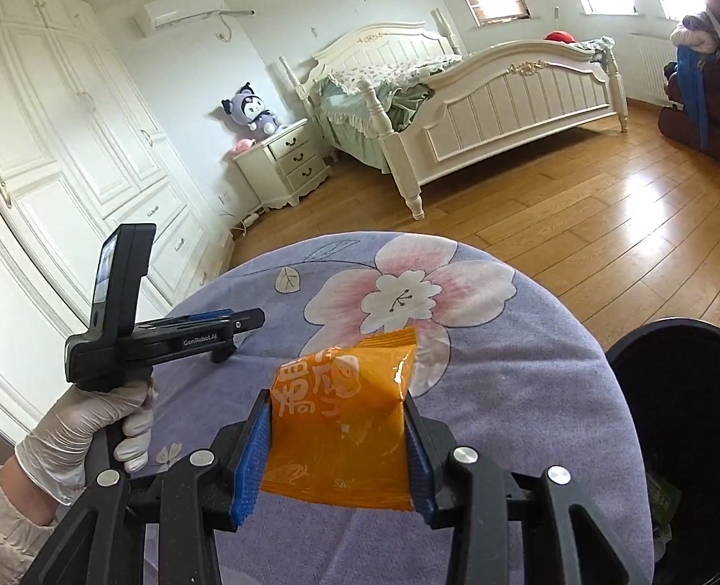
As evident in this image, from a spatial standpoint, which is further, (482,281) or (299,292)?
(299,292)

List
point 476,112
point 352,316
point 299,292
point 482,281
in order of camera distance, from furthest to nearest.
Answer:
point 476,112
point 299,292
point 352,316
point 482,281

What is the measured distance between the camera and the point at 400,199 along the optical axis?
5.854ft

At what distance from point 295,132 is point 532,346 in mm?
2746

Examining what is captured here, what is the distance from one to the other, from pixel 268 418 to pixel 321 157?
2.896 m

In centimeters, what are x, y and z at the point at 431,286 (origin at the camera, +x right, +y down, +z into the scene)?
(5.3, -0.5, 23.2)

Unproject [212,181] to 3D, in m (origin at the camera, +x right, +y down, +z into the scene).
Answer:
(-1.194, -0.946, 2.374)

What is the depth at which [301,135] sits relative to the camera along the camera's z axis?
2.498m

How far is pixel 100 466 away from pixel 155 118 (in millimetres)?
2476

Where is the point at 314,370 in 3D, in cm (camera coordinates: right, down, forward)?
(-1.5, 2.7, 10.8)

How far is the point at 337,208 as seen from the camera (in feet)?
6.853

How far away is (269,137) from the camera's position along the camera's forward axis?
7.976 feet

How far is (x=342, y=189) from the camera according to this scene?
2330mm

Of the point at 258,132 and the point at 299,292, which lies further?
the point at 258,132

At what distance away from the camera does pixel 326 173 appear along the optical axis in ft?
9.006

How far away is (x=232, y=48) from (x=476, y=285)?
11.057 feet

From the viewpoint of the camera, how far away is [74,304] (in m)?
0.645

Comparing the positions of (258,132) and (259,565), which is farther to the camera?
(258,132)

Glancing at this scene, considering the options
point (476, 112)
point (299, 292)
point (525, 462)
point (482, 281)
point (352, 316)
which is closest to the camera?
point (525, 462)

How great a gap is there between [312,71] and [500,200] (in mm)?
2463

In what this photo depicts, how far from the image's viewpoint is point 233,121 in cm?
240.0

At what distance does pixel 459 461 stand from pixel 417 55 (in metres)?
3.818

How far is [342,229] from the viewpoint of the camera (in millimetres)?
1787
